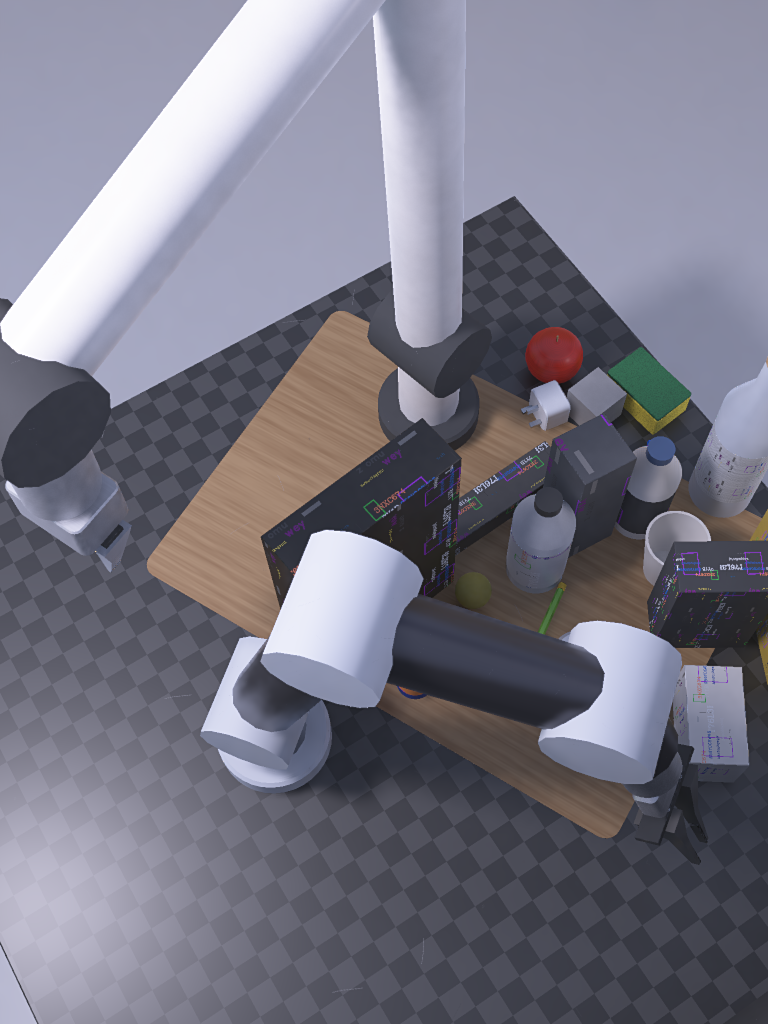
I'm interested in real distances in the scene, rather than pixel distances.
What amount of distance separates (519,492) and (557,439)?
164 millimetres

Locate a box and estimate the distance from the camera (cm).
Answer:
(710,594), 128.0 cm

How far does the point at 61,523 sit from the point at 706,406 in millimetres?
1544

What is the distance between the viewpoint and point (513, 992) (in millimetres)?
1273

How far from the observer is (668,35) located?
269.2 centimetres

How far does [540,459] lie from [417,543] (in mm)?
279

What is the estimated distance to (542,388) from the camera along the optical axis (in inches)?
60.31

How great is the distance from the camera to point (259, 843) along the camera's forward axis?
1.345 m

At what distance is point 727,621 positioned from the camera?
135.0 centimetres

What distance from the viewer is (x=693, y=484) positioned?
1.492 metres

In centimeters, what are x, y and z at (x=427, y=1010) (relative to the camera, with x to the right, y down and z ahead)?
(4.4, 50.9, 126.7)

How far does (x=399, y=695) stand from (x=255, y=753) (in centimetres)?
22.2

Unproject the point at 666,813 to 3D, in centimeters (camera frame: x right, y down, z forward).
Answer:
(25.3, 27.0, 111.2)

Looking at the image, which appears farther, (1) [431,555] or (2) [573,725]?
(1) [431,555]

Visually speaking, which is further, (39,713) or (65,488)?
(39,713)

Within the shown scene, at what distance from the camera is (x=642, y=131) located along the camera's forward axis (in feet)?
8.452

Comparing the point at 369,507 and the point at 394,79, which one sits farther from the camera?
the point at 369,507

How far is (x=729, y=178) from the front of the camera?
2517 millimetres
